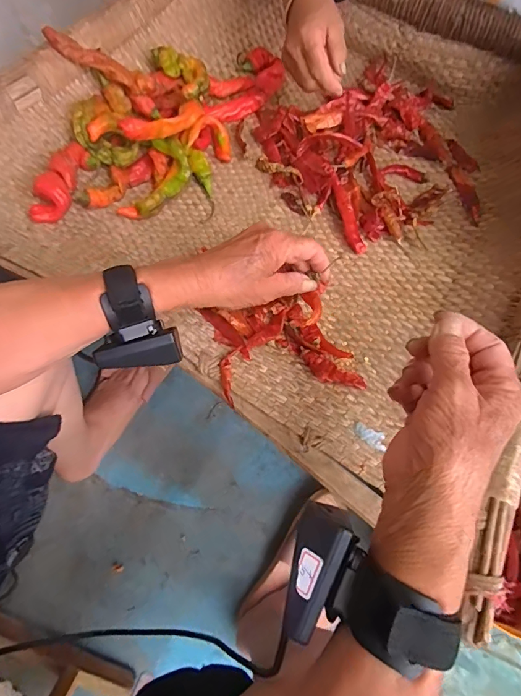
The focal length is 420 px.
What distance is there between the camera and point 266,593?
646 mm

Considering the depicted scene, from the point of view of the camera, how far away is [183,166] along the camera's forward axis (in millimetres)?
490

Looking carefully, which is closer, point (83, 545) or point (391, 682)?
point (391, 682)

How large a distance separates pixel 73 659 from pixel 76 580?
3.91 inches

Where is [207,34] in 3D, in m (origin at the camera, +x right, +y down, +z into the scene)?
(-0.071, -0.426, 0.558)

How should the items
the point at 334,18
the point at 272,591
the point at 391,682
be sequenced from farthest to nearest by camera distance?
the point at 272,591, the point at 334,18, the point at 391,682

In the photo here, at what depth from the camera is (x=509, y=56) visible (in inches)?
20.75

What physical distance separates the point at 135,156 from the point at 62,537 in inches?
23.23

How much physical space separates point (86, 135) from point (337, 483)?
449 millimetres

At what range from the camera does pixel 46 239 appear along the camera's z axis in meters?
0.435

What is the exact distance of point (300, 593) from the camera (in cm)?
24.1

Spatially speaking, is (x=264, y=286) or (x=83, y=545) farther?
(x=83, y=545)

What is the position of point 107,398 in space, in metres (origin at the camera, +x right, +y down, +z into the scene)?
(-0.258, 0.084, 0.719)

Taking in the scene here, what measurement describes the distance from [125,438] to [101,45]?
22.92 inches

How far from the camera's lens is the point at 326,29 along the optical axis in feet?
1.445

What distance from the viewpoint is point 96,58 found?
0.459m

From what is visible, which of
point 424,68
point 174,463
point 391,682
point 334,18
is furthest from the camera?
point 174,463

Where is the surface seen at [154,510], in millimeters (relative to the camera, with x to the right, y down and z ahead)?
(-178, 271, 719)

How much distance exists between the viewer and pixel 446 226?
503mm

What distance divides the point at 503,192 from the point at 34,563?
844mm

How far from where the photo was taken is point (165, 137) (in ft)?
1.589

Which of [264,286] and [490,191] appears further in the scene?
[490,191]

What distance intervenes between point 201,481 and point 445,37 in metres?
0.758
